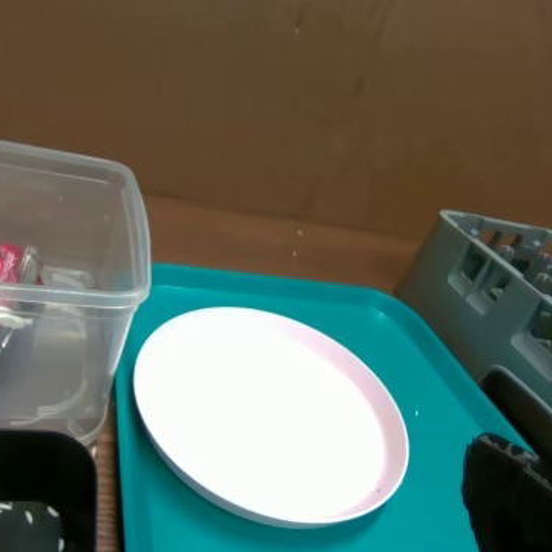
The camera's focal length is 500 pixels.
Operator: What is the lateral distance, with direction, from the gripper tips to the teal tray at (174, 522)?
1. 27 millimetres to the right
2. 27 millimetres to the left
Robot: 2.
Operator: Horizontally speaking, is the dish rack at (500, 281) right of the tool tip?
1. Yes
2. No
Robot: 1.
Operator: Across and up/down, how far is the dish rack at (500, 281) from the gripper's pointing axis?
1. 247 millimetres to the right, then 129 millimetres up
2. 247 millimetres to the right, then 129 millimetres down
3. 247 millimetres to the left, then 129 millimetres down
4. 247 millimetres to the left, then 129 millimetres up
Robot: 2.
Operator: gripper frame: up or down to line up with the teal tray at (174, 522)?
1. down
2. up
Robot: 1.
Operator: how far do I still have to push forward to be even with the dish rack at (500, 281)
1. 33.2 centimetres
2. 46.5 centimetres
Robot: 1.
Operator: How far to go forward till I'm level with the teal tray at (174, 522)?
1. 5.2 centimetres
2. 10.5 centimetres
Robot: 2.
